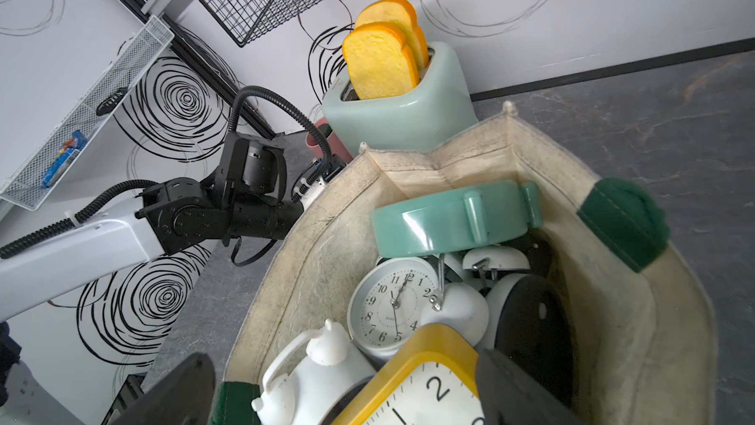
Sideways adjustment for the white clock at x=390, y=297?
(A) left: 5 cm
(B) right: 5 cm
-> (B) right: 5 cm
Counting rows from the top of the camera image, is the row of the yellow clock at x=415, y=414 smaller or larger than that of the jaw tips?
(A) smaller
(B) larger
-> (B) larger
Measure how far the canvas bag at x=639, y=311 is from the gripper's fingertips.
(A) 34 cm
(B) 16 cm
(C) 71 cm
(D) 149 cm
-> (B) 16 cm
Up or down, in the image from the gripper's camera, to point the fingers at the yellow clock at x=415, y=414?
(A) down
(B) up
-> (A) down
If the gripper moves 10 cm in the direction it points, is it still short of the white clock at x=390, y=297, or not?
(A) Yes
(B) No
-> (A) Yes
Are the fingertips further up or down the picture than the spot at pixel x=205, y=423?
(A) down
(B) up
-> (B) up
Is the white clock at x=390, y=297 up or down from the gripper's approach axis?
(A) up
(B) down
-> (B) down
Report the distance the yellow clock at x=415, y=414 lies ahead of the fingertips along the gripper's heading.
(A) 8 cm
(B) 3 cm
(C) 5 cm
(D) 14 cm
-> (B) 3 cm
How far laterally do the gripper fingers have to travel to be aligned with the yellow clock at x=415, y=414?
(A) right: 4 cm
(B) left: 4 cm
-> (A) right: 4 cm
